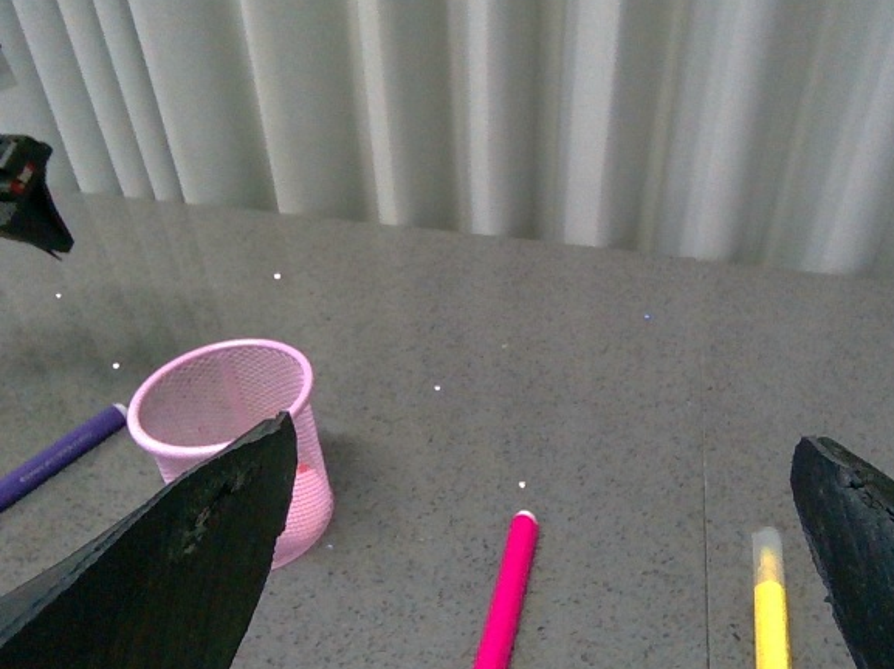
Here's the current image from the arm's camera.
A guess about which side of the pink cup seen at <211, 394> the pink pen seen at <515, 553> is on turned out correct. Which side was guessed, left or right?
right

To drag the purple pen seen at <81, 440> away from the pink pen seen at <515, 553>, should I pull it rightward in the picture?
no

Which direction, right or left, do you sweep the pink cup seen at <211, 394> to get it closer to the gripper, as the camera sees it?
right

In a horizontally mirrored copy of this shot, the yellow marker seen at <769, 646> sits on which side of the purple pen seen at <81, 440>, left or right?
left

